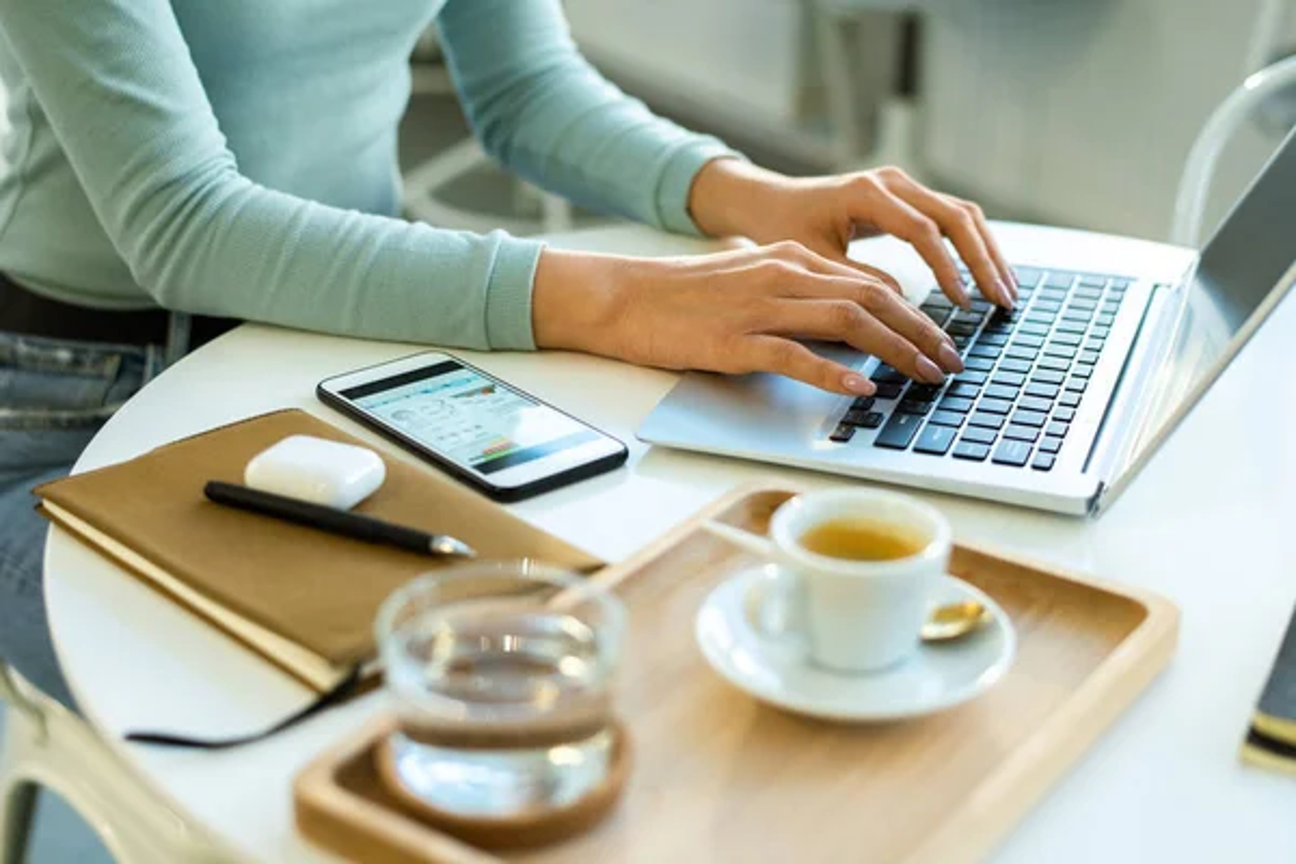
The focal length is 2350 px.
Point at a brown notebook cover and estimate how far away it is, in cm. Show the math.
Location: (268, 554)
Edge pixels: (39, 506), (597, 567)
Size in pixels = √((597 - 39)² + (567 - 506)²) = 561 px
True size ≈ 21.5 cm
Depth = focal length · true size / size in pixels = 2350 · 21.5 / 561 = 90.1 cm
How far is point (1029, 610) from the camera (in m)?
0.88
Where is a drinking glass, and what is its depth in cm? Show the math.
Location: (502, 687)
Edge pixels: (491, 817), (508, 562)
Size in pixels = √((508 - 491)² + (817 - 562)²) = 256 px
True size ≈ 8.3 cm
Depth = focal length · true size / size in pixels = 2350 · 8.3 / 256 = 76.2 cm
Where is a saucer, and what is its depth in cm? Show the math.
Location: (837, 687)
Edge pixels: (698, 644), (1005, 670)
Size in pixels = √((1005 - 698)² + (670 - 644)²) = 308 px
True size ≈ 10.7 cm
Depth = focal length · true size / size in pixels = 2350 · 10.7 / 308 = 81.6 cm
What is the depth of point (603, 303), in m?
1.11
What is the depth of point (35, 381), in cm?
122.5
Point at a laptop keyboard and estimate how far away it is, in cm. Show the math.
Location: (999, 374)
Edge pixels: (837, 441), (1128, 286)
Size in pixels = √((1128 - 837)² + (441 - 286)²) = 330 px
True size ≈ 15.1 cm
Depth = focal length · true size / size in pixels = 2350 · 15.1 / 330 = 107.5 cm
